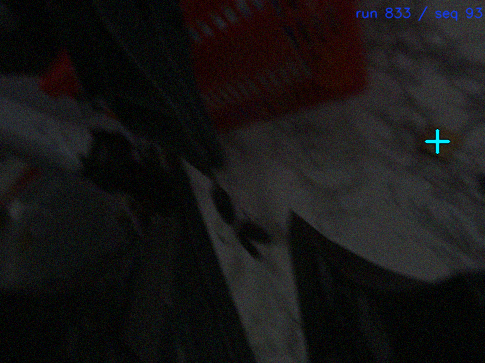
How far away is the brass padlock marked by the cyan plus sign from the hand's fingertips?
0.29 m.
